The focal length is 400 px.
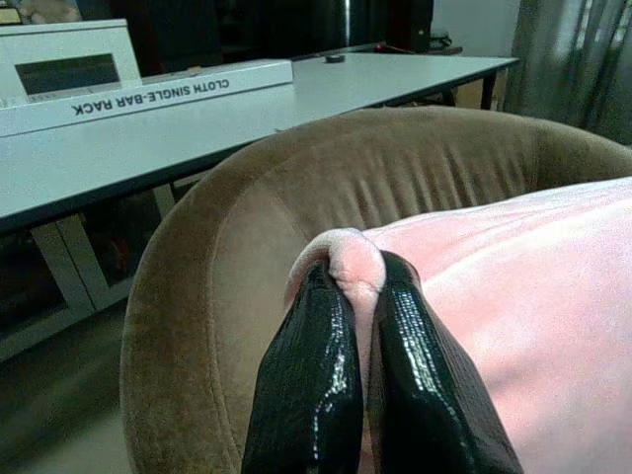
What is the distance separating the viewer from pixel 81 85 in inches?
40.59

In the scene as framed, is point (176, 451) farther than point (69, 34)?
No

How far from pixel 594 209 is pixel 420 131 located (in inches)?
20.27

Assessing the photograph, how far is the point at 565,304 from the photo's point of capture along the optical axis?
11.3 centimetres

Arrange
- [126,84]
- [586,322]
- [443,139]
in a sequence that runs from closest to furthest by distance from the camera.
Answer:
[586,322] < [443,139] < [126,84]

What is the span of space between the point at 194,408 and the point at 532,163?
0.602 meters

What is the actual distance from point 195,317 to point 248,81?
2.404 feet

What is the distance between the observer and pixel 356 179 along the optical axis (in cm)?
58.0

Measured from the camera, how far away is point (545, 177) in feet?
2.093

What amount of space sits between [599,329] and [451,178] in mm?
548

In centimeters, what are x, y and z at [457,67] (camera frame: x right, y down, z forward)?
(36.8, -45.1, 107.3)

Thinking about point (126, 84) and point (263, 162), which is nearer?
point (263, 162)

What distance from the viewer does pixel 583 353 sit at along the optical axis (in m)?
0.107

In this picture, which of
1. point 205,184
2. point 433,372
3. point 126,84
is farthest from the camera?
point 126,84

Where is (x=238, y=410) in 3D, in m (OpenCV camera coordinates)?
(-0.069, 0.148, 0.341)

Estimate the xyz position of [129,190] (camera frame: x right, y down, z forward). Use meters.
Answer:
(-0.238, -0.058, 0.501)

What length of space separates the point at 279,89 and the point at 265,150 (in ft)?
1.473

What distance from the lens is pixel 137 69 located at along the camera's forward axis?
1.129 m

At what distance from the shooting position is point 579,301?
114 mm

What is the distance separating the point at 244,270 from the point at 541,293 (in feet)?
1.139

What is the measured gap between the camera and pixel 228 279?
410 mm

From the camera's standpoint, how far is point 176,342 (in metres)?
0.360
